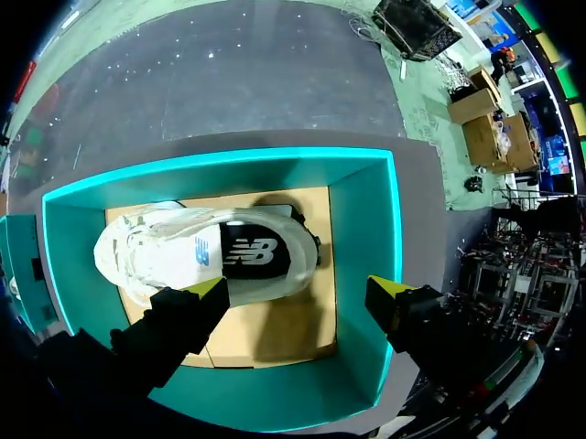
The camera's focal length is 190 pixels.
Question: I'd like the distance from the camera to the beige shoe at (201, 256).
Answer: ~15.0 cm

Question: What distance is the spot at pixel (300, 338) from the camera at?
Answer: ~25.2 cm

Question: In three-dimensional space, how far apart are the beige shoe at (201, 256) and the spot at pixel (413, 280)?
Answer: ~35.5 cm

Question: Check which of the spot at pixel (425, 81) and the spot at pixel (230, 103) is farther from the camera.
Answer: the spot at pixel (425, 81)

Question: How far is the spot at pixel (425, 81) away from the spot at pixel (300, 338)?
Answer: ~226.4 cm

